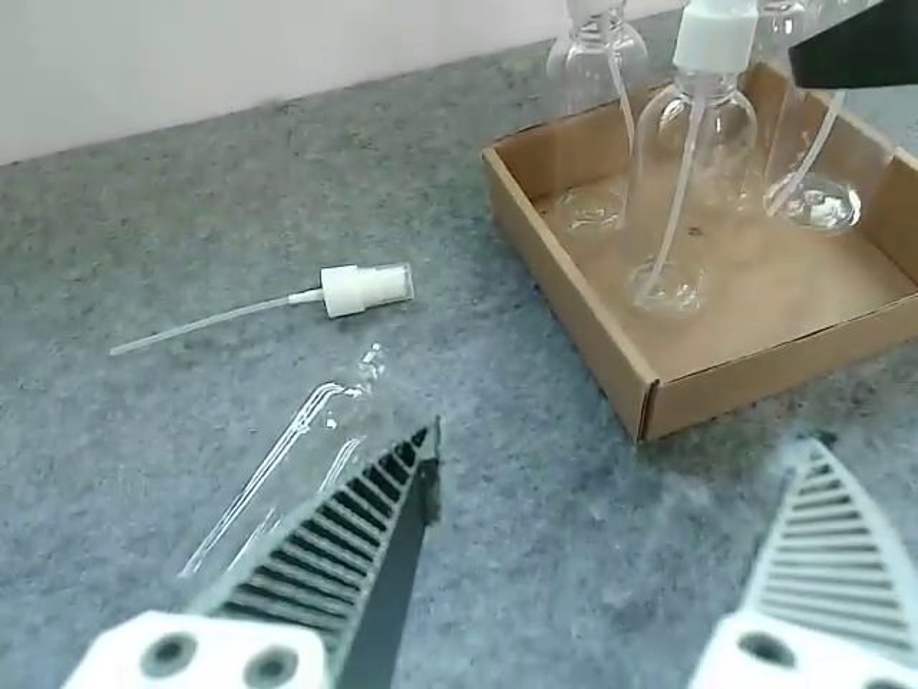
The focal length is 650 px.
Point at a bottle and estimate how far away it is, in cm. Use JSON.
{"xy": [696, 128], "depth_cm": 21.7}
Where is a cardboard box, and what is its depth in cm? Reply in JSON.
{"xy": [808, 302], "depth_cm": 27.6}
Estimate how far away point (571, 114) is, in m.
0.272
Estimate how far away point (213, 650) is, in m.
0.074
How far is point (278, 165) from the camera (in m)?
0.381
